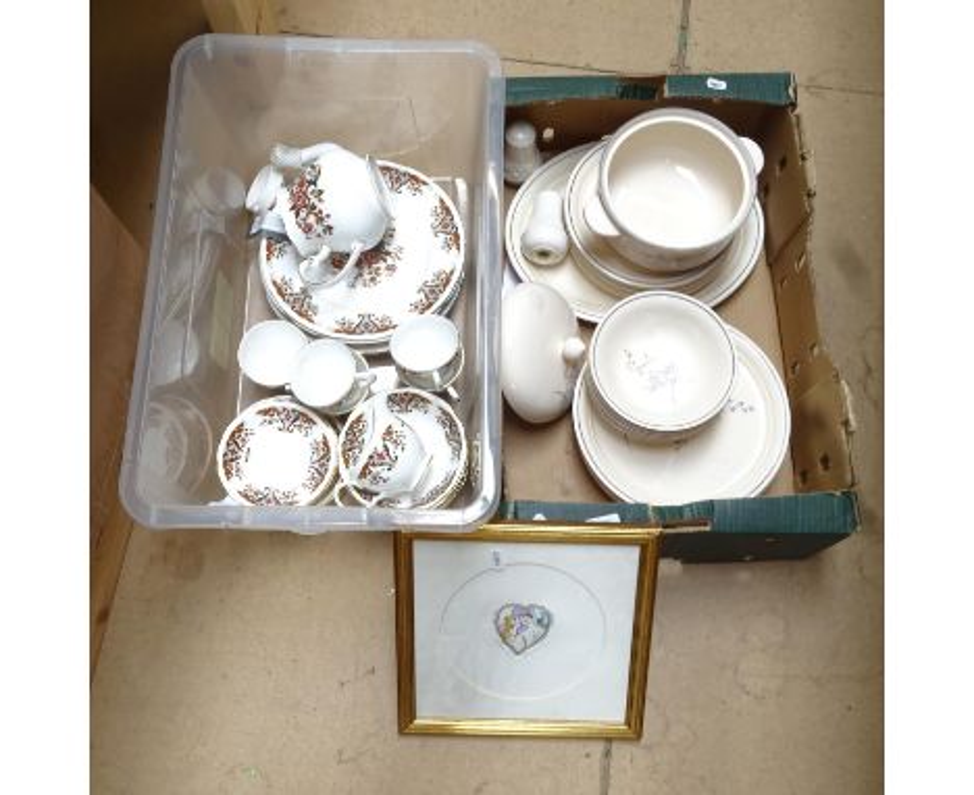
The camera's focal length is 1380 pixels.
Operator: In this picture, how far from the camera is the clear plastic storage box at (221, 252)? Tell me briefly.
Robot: About 5.6 ft.
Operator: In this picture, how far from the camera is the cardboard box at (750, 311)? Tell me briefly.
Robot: About 5.7 ft.
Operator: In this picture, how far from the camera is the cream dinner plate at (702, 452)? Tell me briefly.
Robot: About 5.4 ft.
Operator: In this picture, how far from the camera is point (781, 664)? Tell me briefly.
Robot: About 5.5 ft.
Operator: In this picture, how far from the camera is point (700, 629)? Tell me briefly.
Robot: About 5.5 ft.
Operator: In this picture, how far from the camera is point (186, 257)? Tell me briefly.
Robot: About 5.4 ft.
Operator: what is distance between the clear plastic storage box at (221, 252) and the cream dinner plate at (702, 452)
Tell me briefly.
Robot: roughly 2.1 ft
